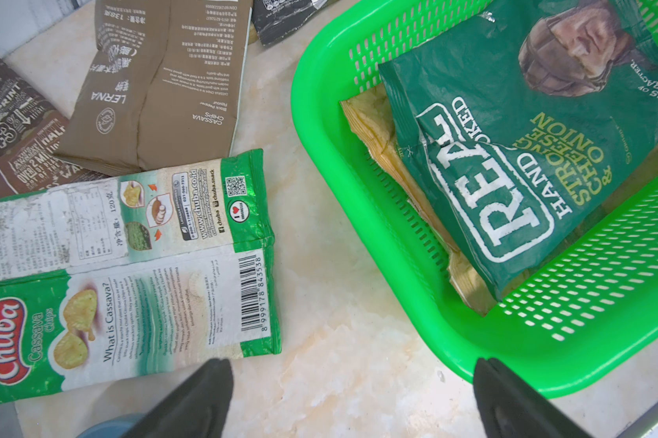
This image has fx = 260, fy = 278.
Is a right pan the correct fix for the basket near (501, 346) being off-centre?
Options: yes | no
yes

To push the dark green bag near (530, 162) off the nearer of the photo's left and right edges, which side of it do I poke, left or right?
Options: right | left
left

